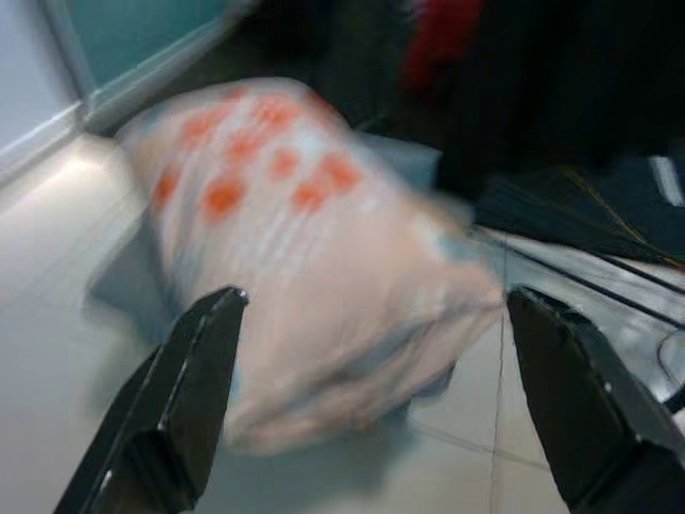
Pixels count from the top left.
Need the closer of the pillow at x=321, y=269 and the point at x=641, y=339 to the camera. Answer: pillow at x=321, y=269
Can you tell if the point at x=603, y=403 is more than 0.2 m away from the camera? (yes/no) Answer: No.
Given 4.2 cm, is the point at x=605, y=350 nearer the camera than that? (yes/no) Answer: No.
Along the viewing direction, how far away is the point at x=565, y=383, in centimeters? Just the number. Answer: 8.4
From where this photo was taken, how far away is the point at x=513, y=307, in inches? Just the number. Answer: 4.3
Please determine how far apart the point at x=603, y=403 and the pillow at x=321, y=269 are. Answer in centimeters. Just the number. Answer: 47.3
